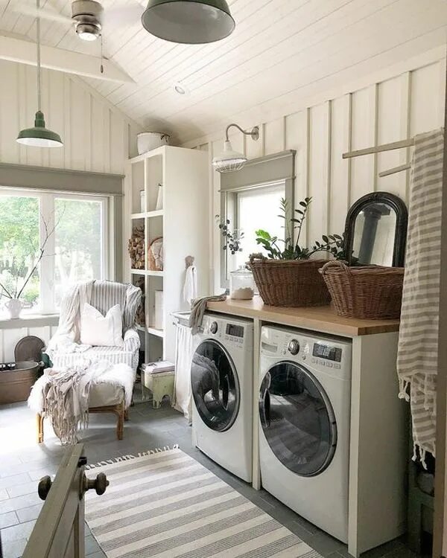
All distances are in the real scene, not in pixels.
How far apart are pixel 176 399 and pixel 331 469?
193 cm

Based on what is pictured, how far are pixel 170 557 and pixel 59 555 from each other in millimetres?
1495

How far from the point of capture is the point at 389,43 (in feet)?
8.37

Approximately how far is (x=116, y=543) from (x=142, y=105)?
356 cm

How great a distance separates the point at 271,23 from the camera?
2.77 meters

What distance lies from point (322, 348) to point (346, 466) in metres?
0.51

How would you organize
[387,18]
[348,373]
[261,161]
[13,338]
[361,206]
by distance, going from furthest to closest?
[13,338] > [261,161] > [361,206] > [387,18] > [348,373]

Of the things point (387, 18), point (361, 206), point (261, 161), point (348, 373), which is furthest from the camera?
point (261, 161)

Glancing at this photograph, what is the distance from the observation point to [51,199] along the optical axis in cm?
457

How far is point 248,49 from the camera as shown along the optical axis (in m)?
3.06

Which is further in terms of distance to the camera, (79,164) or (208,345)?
(79,164)

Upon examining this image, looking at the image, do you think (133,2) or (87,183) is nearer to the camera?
(133,2)

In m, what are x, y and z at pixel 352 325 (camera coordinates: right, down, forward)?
(0.54, 0.20, 2.02)

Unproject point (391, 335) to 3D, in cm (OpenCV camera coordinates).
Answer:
(73, 25, 207)

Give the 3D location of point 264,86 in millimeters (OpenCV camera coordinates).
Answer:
(285, -1351, 3363)

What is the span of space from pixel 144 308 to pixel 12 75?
237 cm

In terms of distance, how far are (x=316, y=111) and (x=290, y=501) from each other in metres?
2.38

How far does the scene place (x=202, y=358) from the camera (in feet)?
9.72

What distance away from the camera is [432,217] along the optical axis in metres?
1.63

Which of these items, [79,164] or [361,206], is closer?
[361,206]

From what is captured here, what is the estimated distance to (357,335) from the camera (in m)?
1.99

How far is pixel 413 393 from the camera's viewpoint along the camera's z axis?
5.61ft

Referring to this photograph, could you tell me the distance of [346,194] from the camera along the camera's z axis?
9.77 ft
